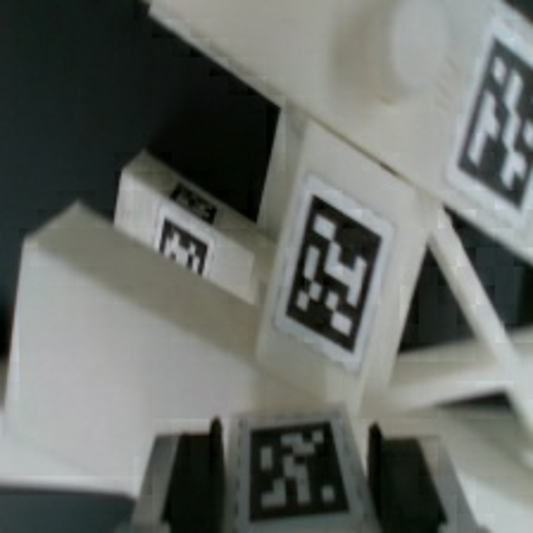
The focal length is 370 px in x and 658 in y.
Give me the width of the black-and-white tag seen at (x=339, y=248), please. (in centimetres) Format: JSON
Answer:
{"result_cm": 2.5}
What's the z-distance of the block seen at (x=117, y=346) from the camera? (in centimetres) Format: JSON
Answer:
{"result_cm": 9.9}
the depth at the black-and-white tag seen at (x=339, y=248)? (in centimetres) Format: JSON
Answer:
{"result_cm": 9.6}
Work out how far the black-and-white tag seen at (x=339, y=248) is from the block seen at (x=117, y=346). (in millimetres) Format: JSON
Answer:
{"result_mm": 60}
